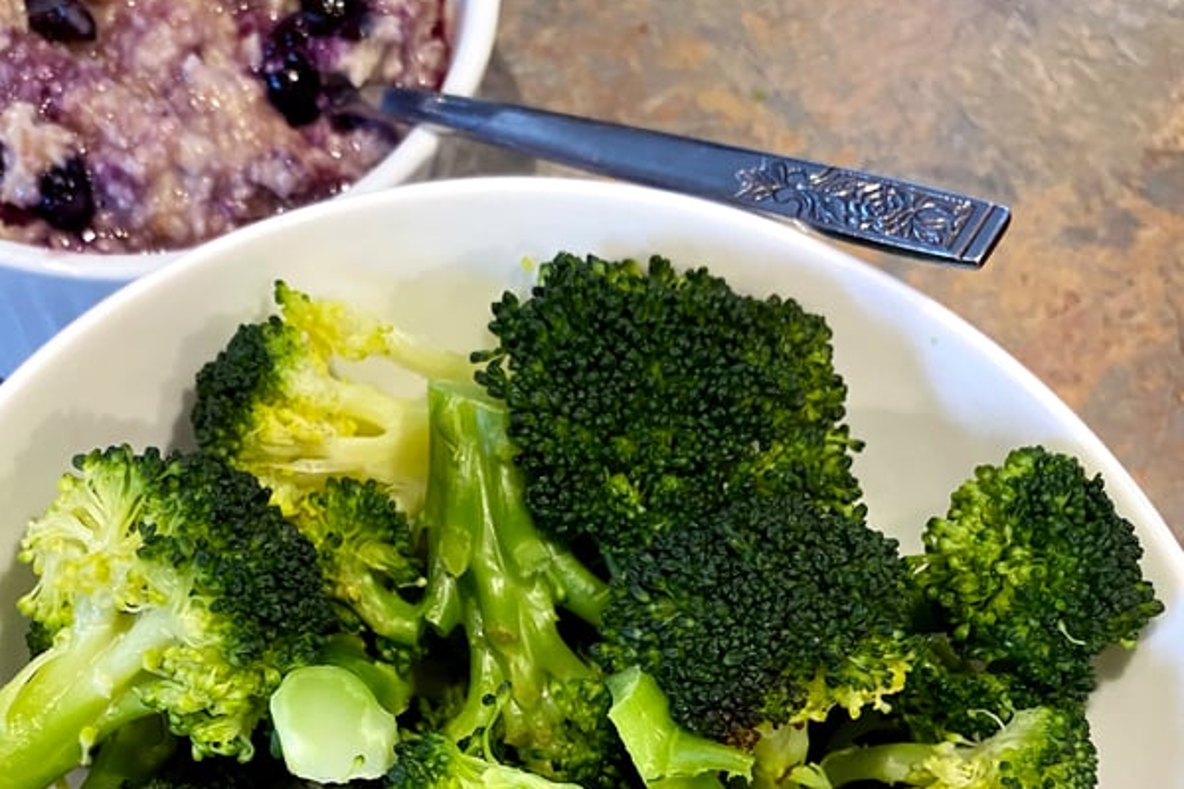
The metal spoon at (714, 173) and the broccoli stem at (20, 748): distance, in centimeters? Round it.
Approximately 14 cm
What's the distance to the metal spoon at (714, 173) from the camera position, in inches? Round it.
Approximately 15 in
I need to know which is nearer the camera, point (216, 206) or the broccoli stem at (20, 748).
The broccoli stem at (20, 748)
